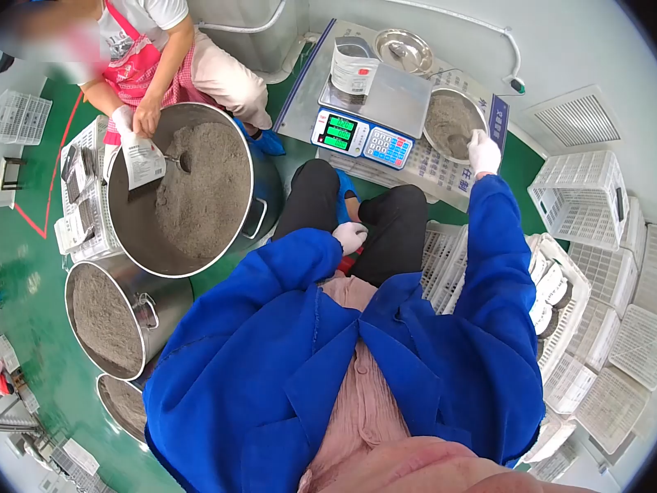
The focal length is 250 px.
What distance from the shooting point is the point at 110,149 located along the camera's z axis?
587 mm

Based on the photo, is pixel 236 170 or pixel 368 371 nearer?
pixel 368 371

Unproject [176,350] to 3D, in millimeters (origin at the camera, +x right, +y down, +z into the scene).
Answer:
(-158, 109, 212)

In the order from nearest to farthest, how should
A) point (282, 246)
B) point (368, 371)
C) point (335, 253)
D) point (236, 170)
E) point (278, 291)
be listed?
point (368, 371) → point (278, 291) → point (282, 246) → point (335, 253) → point (236, 170)

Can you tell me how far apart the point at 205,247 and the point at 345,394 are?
2.845 ft

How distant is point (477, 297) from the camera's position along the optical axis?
349 millimetres

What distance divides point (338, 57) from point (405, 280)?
51.4cm

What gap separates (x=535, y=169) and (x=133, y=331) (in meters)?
2.192

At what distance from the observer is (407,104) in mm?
612

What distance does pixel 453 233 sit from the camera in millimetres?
889

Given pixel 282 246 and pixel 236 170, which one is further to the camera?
pixel 236 170

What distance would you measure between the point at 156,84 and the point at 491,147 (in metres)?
0.844

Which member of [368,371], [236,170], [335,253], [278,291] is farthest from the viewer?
[236,170]

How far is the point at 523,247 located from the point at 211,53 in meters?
0.931

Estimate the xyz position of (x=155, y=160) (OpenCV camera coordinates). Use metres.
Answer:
(-0.465, -0.235, 0.534)

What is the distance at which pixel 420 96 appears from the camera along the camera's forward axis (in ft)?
1.997

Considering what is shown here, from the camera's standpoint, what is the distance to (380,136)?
66.2 centimetres

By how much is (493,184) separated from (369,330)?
0.393m

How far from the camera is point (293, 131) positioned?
28.39 inches

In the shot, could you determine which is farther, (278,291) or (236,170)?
(236,170)

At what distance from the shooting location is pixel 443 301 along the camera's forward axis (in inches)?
31.20

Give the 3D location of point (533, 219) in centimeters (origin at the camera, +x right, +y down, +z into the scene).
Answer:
(132.9, -18.2, 121.9)

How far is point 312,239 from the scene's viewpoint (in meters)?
0.524
